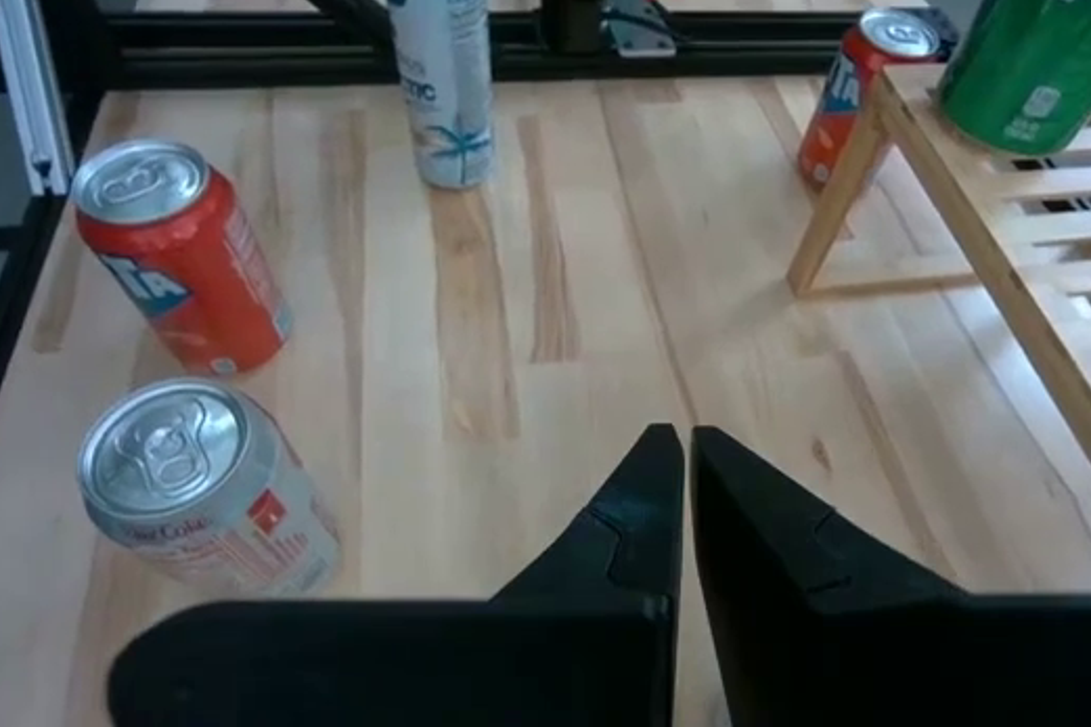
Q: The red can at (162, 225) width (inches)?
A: Approx. 2.5 in
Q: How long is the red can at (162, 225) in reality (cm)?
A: Approx. 12.9 cm
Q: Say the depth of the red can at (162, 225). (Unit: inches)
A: Approx. 11.7 in
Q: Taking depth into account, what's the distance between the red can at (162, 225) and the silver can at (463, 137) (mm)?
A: Approx. 203 mm
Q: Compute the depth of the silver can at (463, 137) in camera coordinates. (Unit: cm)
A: Approx. 45.6 cm
